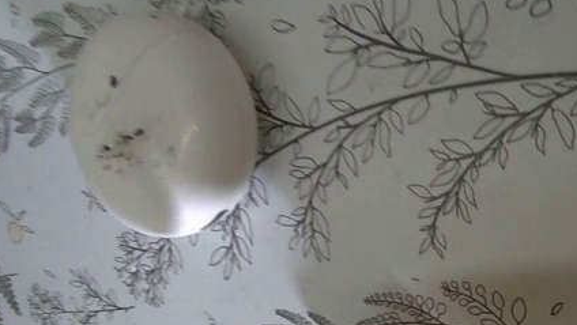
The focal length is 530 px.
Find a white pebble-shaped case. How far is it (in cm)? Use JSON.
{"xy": [165, 121], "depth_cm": 10.5}
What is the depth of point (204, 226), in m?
0.119
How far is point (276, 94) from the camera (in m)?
0.115
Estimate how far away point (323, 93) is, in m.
0.109
